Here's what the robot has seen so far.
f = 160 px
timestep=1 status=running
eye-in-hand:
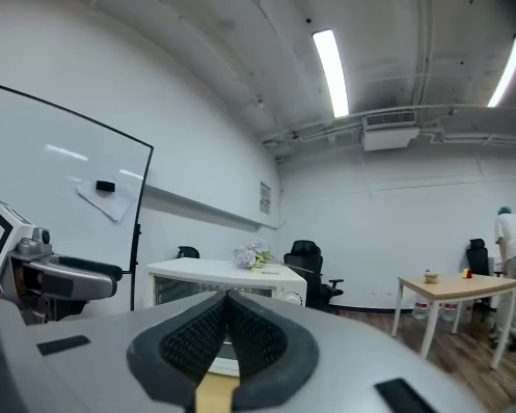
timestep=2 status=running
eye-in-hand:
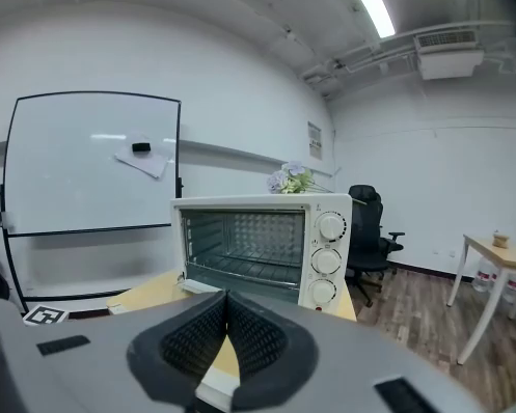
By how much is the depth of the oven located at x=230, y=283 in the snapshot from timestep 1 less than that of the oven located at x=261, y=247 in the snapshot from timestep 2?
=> 0.23 metres
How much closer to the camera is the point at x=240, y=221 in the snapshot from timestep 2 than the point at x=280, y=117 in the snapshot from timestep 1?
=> 2.01 metres
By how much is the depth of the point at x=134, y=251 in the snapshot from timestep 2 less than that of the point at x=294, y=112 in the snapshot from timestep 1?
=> 1.53 metres
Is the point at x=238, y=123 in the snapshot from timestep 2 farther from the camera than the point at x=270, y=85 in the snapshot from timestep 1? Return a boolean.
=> False
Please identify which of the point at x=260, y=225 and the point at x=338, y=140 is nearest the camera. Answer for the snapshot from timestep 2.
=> The point at x=260, y=225
